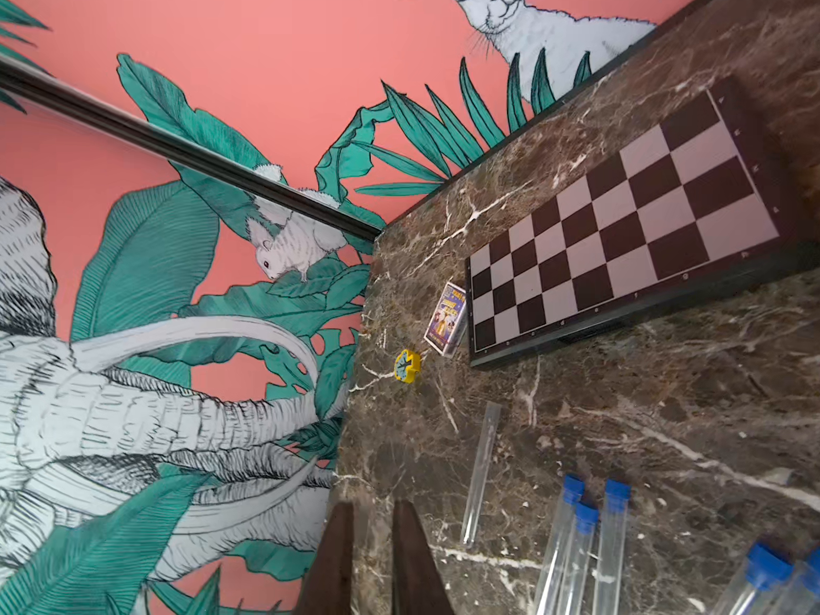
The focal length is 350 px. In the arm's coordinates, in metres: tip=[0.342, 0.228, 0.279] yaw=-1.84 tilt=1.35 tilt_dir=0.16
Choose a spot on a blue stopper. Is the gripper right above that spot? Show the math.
Blue stopper: pixel (770, 570)
Going straight down, the gripper lands at: (793, 555)
Gap right in the picture ≈ -0.011 m
Gap up in the picture ≈ -0.006 m
Picture right, in the arm's axes = (cos(yaw), sin(yaw)) = (cos(-1.84), sin(-1.84)) = (-0.266, -0.964)
Picture up, in the arm's axes = (-sin(yaw), cos(yaw)) = (0.964, -0.266)
Move = gap right × picture right + gap up × picture up = -0.011 × (-0.266, -0.964) + (-0.006) × (0.964, -0.266) = (-0.003, 0.012) m
Target = tip + move = (0.342, 0.228) + (-0.003, 0.012) = (0.339, 0.240) m
Distance to move = √((-0.003)² + 0.012²) = 0.012 m
Lined up (within 0.02 m)? 0.012 < 0.02, so yes
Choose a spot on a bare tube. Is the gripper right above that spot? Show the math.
Bare tube: pixel (483, 458)
Going straight down, the gripper lands at: (793, 555)
Gap right in the picture ≈ -0.211 m
Gap up in the picture ≈ 0.094 m
Picture right, in the arm's axes = (cos(yaw), sin(yaw)) = (cos(-1.84), sin(-1.84)) = (-0.266, -0.964)
Picture up, in the arm's axes = (-sin(yaw), cos(yaw)) = (0.964, -0.266)
Move = gap right × picture right + gap up × picture up = -0.211 × (-0.266, -0.964) + 0.094 × (0.964, -0.266) = (0.147, 0.178) m
Target = tip + move = (0.342, 0.228) + (0.147, 0.178) = (0.489, 0.406) m
Distance to move = √(0.147² + 0.178²) = 0.231 m
Lined up (within 0.02 m)? 0.231 ≥ 0.02, so no
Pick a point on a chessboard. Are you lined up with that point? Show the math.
Chessboard: pixel (682, 223)
Going straight down, the gripper lands at: (793, 555)
Gap right in the picture ≈ 0.048 m (measured parallel to the ground, though from here the point appears left of the landing spot)
Gap up in the picture ≈ 0.187 m
Picture right, in the arm's axes = (cos(yaw), sin(yaw)) = (cos(-1.84), sin(-1.84)) = (-0.266, -0.964)
Picture up, in the arm's axes = (-sin(yaw), cos(yaw)) = (0.964, -0.266)
Move = gap right × picture right + gap up × picture up = 0.048 × (-0.266, -0.964) + 0.187 × (0.964, -0.266) = (0.167, -0.096) m
Target = tip + move = (0.342, 0.228) + (0.167, -0.096) = (0.509, 0.132) m
Distance to move = √(0.167² + (-0.096)²) = 0.193 m
Lined up (within 0.02 m)? 0.193 ≥ 0.02, so no
